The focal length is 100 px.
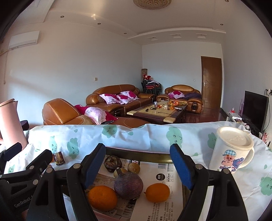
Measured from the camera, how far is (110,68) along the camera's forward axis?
298.6cm

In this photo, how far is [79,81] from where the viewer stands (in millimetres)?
2219

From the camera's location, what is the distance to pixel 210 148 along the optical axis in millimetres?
221

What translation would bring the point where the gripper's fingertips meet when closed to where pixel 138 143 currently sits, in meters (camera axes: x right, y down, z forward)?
(0.004, 0.027, 0.119)

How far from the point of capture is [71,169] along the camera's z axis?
0.063m

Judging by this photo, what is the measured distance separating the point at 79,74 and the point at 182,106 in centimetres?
251.5

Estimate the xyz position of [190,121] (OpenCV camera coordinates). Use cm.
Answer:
(145.1, 12.0, 255.7)

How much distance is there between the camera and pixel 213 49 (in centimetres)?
260.6

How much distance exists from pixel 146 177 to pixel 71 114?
3.792ft

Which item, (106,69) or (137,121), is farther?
(106,69)

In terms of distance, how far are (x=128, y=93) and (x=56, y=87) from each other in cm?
203.1

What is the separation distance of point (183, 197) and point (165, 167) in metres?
0.085

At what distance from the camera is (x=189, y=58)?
330.2 centimetres

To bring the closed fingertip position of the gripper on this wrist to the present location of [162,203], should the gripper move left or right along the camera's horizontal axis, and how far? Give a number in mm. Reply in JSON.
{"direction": "right", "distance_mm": 43}

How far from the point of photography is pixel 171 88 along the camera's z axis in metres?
3.727

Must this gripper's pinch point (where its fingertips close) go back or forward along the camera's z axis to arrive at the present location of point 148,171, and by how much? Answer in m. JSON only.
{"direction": "forward", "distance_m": 0.074}

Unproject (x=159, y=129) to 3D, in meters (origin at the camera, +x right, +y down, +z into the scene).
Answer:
(0.060, 0.032, 0.274)

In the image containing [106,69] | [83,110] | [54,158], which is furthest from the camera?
[106,69]

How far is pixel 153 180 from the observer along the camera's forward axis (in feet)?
0.589

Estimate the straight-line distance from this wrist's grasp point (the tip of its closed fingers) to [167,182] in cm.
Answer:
11.8

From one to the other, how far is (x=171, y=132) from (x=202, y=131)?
0.095 metres

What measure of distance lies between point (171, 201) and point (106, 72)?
3.288 m

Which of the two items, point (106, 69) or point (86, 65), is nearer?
point (86, 65)

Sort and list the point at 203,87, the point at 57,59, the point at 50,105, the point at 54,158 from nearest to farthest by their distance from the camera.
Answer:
the point at 54,158 < the point at 50,105 < the point at 57,59 < the point at 203,87

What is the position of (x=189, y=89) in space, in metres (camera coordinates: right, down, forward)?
(1.902, -1.004, 3.334)

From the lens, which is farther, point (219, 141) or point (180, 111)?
point (180, 111)

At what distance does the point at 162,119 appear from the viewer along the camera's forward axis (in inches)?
54.48
